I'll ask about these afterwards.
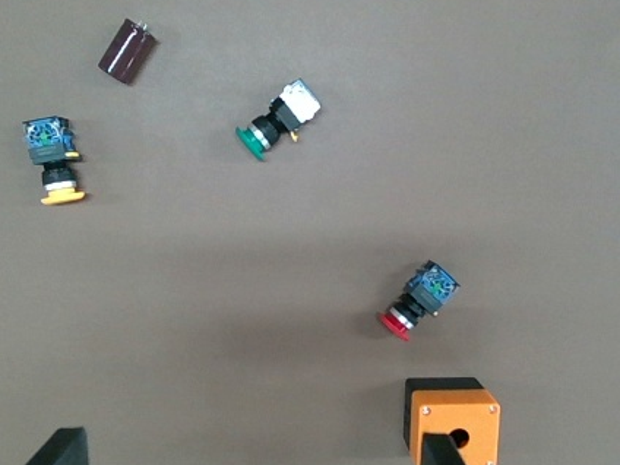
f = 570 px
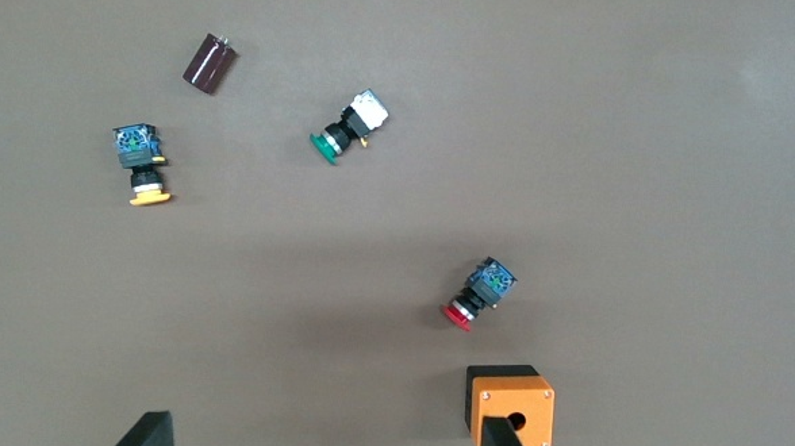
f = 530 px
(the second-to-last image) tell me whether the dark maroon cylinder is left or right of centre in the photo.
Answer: Left.
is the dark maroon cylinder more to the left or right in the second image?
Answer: Left.
